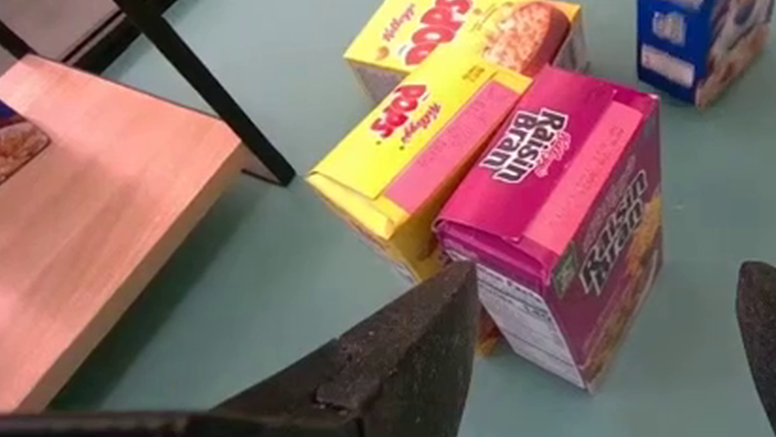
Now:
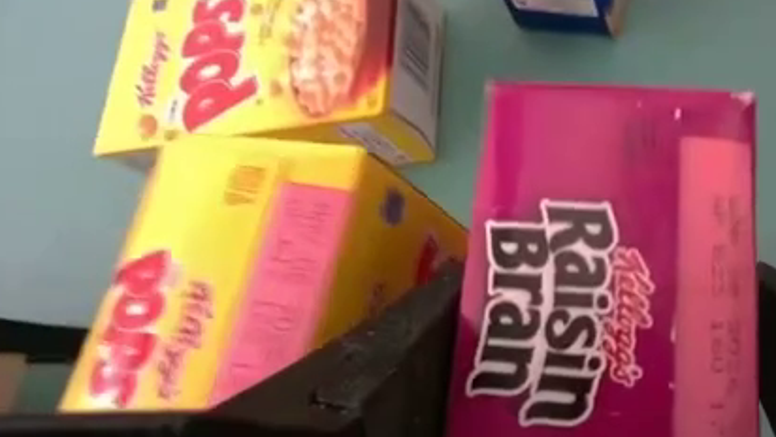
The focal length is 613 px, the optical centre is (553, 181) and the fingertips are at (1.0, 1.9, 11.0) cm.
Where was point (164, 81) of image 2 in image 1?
[403, 32]
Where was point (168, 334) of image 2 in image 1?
[414, 118]
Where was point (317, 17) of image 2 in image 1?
[512, 29]
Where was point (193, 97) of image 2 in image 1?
[416, 47]
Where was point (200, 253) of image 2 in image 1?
[441, 92]
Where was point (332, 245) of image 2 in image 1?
[501, 113]
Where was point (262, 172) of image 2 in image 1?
[484, 72]
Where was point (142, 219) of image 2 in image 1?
[418, 71]
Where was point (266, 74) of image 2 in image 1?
[467, 50]
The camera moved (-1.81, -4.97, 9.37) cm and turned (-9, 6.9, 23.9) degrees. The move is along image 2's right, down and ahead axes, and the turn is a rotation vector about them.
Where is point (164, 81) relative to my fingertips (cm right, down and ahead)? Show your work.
In image 1: (403, 32)
Lens distortion: small
With the camera's turn undone = (403, 32) rotated by (9, -6.9, -23.9) degrees = (242, 17)
Shift in x = 242 - 164 = 78 px
Pixels from centre = 242 - 553 = -311 px
Depth = (focal length * move right - pixels from centre * move ahead) / shift = (613 * (-1.81) - (-311) * 9.37) / 78 = (-1109.53 - (-2914.07)) / 78 = 1804.54 / 78 = 23.1 cm
Right of the camera = (x - centre x) * depth / focal length = (164 - 553) * 23.1 / 613 = -14.7 cm
Down from the camera = (y - centre y) * depth / focal length = (81 - 181) * 23.1 / 613 = -3.8 cm
Offset = (right, down, depth) - fingertips = (-14.7, -3.8, 23.1) - (1.0, 1.9, 11.0) = (-15.7, -5.7, 12.1) cm
Between the fingers? no
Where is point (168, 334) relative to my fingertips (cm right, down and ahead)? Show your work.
In image 1: (414, 118)
Lens distortion: small
With the camera's turn undone = (414, 118) rotated by (9, -6.9, -23.9) degrees = (297, 99)
Shift in y = 99 - 334 = -235 px
Pixels from centre = 99 - 181 = -82 px
Depth = (focal length * move down - pixels from centre * move ahead) / shift = (613 * (-4.97) - (-82) * 9.37) / (-235) = (-3046.61 - (-768.34)) / (-235) = -2278.27 / (-235) = 9.7 cm
Right of the camera = (x - centre x) * depth / focal length = (168 - 553) * 9.7 / 613 = -6.1 cm
Down from the camera = (y - centre y) * depth / focal length = (334 - 181) * 9.7 / 613 = 2.4 cm
Offset = (right, down, depth) - fingertips = (-6.1, 2.4, 9.7) - (1.0, 1.9, 11.0) = (-7.1, 0.5, -1.3) cm
Between the fingers? no
